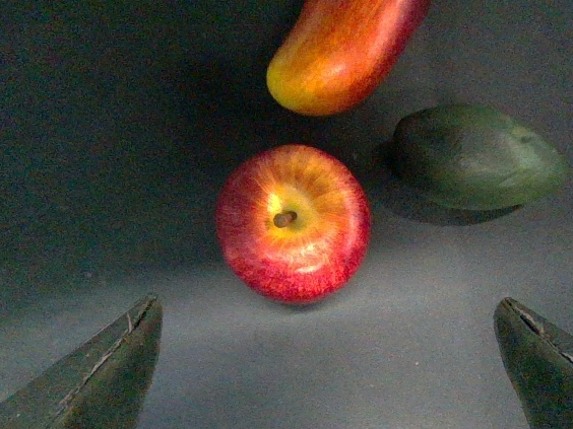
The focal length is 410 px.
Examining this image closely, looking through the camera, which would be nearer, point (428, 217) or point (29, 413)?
point (29, 413)

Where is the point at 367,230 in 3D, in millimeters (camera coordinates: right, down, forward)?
(38, 8, 188)

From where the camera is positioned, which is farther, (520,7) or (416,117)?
(520,7)

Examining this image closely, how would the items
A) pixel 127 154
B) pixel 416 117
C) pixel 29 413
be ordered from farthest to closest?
1. pixel 127 154
2. pixel 416 117
3. pixel 29 413

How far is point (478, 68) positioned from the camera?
25.6cm

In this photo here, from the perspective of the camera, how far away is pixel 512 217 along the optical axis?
0.24 meters

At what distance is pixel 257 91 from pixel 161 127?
0.06 meters

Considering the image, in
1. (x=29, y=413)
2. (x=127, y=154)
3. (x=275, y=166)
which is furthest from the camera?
(x=127, y=154)

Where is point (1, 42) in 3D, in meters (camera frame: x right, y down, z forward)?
(-0.184, -0.111, 0.264)

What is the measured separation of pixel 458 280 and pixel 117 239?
0.21 meters

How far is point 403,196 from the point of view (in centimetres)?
24.7

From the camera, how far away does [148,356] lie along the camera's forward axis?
0.298 ft

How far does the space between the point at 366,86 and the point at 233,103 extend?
0.08 m

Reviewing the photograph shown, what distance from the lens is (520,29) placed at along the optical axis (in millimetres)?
261

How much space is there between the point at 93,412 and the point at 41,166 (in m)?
0.22

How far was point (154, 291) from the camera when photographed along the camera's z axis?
0.24 m

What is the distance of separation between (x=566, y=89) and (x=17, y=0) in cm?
36.1

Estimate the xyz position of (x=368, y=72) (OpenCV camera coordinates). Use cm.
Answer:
(4.4, -7.7, 21.8)

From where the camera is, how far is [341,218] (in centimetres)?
18.1

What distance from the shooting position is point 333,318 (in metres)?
0.24

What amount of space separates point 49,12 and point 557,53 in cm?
33.3

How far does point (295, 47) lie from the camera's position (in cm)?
22.0
